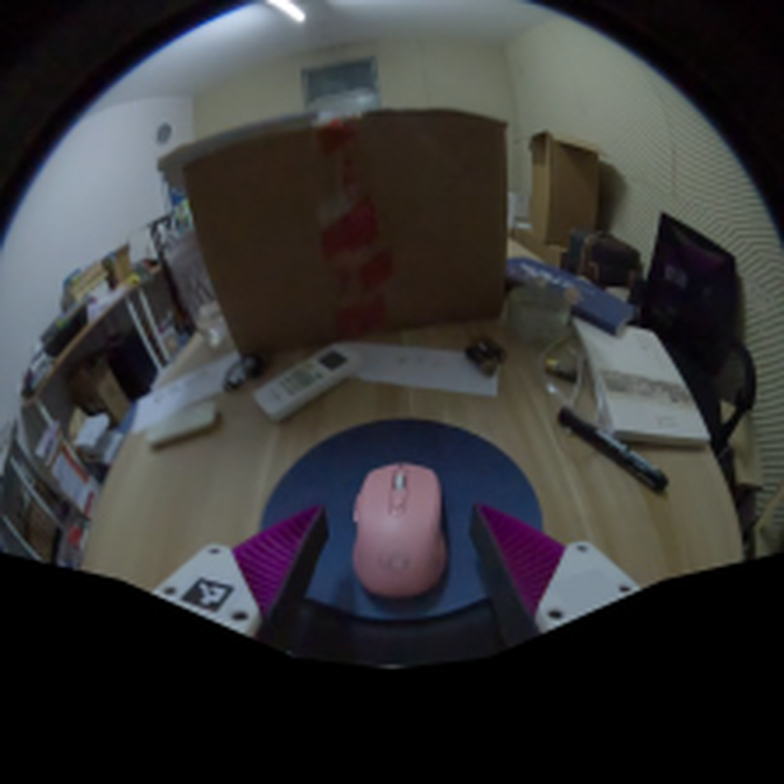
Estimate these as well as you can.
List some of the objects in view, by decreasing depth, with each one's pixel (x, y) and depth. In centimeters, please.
- cardboard box: [547, 253]; 172.6 cm
- cardboard box: [565, 173]; 129.1 cm
- white paper sheet: [204, 383]; 40.6 cm
- white paper sheet: [397, 365]; 37.9 cm
- white remote control: [334, 365]; 36.3 cm
- cardboard box: [306, 236]; 32.5 cm
- dark blue mouse pad: [474, 470]; 25.0 cm
- black marker pen: [600, 439]; 24.3 cm
- pink computer mouse: [400, 547]; 17.0 cm
- white eraser: [211, 586]; 7.1 cm

